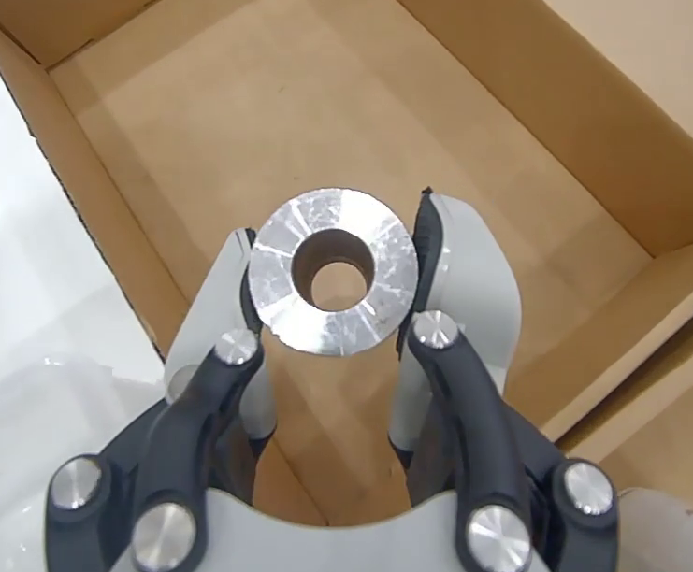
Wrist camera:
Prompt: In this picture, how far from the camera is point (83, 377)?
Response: Approx. 227 mm

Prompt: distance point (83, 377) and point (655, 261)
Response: Approx. 287 mm

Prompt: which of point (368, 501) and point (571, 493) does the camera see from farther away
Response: Point (368, 501)

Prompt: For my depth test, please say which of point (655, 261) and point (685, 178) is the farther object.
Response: Point (655, 261)

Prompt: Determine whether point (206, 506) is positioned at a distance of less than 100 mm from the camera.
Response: Yes

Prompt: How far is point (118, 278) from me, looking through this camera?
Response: Approx. 164 mm

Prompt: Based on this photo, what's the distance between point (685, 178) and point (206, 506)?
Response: Approx. 203 mm

